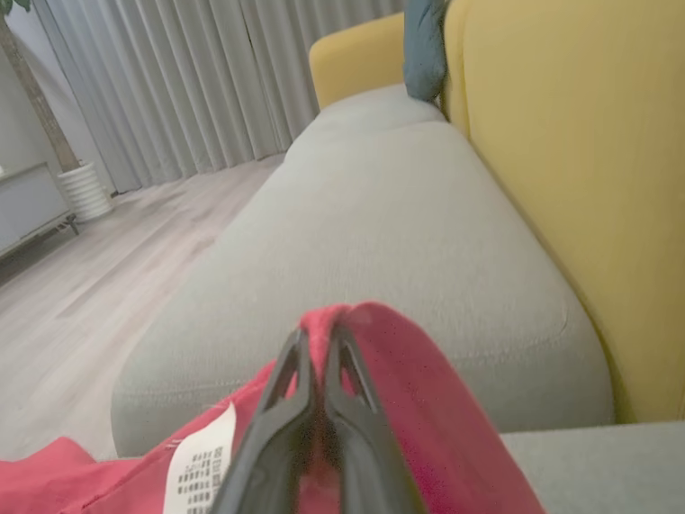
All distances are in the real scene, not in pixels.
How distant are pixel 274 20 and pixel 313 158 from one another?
2485mm

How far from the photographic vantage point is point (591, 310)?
0.47 metres

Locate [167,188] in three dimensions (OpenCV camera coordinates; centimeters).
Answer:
(-139.7, -54.4, 354.1)

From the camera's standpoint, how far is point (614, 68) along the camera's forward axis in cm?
38.9

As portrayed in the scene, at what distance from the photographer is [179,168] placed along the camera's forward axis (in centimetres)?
376.6

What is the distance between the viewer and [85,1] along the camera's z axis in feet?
10.77

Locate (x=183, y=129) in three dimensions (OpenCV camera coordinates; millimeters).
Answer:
(-1286, -1024, 3624)

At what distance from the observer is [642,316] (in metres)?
0.39

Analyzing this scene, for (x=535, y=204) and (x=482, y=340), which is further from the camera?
(x=535, y=204)

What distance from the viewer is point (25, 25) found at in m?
3.19

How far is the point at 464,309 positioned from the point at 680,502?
0.26 meters

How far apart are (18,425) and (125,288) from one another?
0.78m

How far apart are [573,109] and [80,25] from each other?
3.95 meters

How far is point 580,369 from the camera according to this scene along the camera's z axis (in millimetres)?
417

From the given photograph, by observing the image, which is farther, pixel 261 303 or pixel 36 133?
pixel 36 133

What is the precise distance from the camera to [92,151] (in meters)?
3.65

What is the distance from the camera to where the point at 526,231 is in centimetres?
60.7

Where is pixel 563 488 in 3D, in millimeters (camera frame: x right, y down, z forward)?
(121, 127, 235)

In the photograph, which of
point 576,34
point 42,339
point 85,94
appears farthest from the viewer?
point 85,94

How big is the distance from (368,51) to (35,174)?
2061mm

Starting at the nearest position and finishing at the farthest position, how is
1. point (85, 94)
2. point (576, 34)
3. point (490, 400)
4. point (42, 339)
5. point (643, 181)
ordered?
point (643, 181) → point (490, 400) → point (576, 34) → point (42, 339) → point (85, 94)

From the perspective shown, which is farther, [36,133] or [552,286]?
[36,133]

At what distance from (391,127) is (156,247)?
1.36 meters
